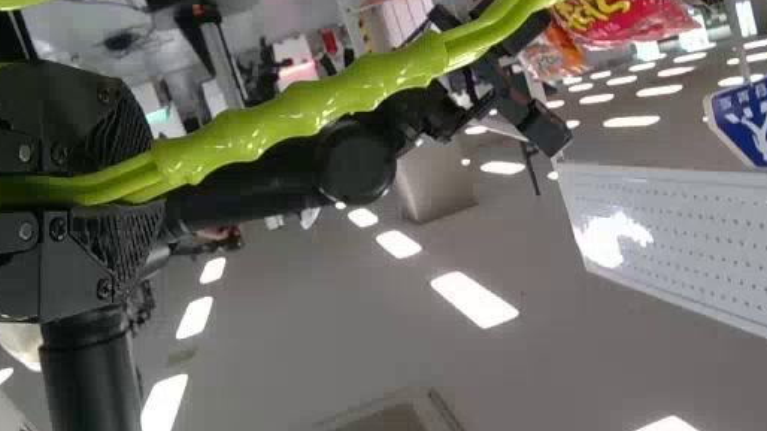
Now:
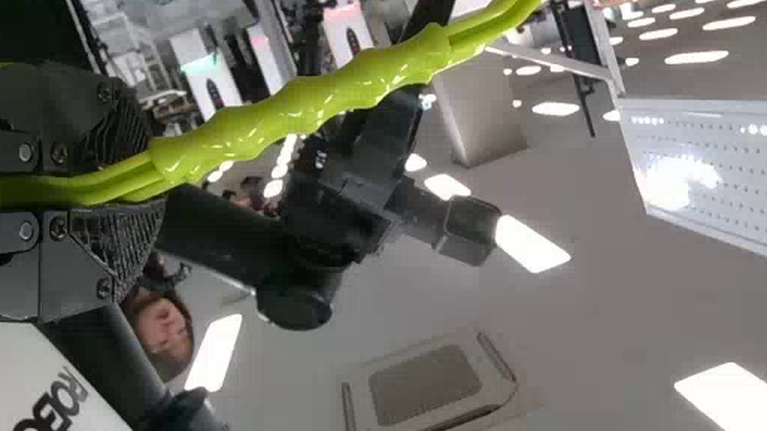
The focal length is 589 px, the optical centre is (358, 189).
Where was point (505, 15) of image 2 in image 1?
moved
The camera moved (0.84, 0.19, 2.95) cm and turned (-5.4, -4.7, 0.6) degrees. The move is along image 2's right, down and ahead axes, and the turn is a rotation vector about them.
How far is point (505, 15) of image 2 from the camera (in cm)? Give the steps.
Same point in image 1: it moved, so can't triangulate
Depth ~ 15.3 cm
